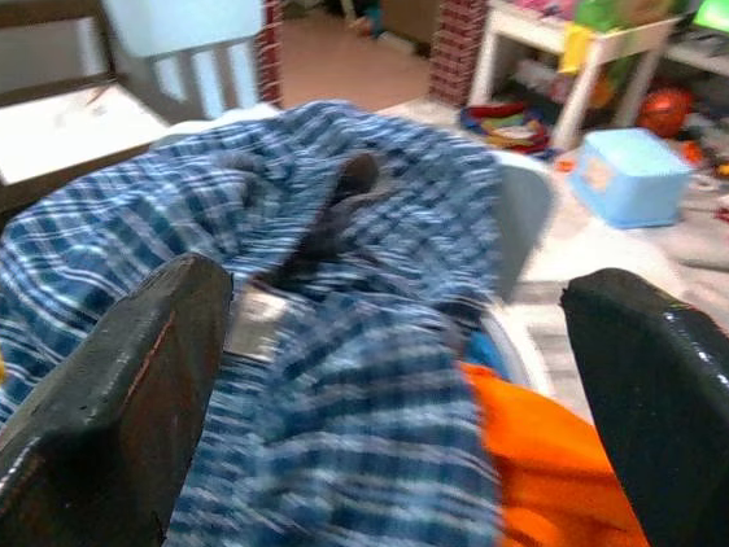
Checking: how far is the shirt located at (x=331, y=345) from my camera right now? 26.4 centimetres
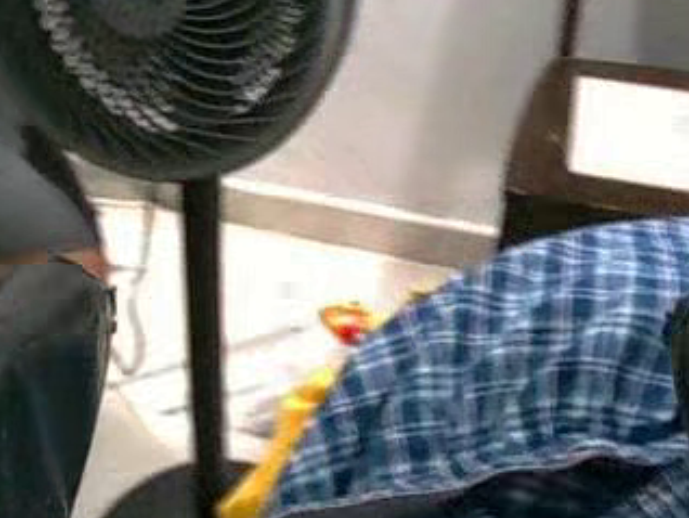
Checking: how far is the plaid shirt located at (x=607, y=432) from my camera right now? 33.8 centimetres
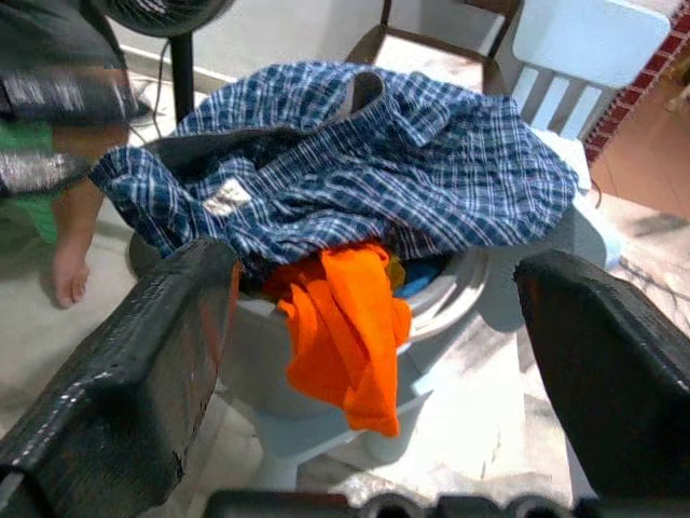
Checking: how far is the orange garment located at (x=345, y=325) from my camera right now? 33.5 centimetres
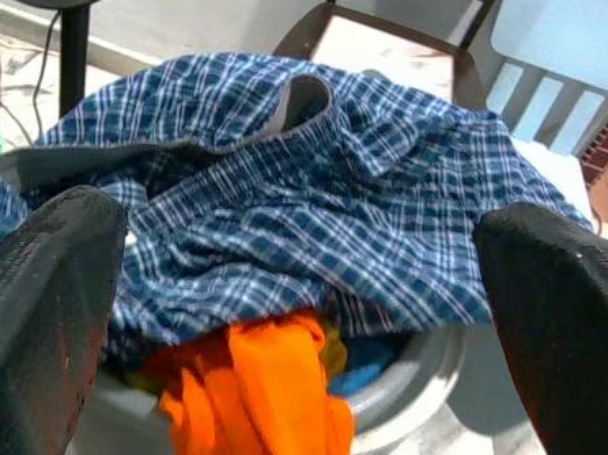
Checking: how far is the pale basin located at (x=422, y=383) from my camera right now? 39.9 centimetres
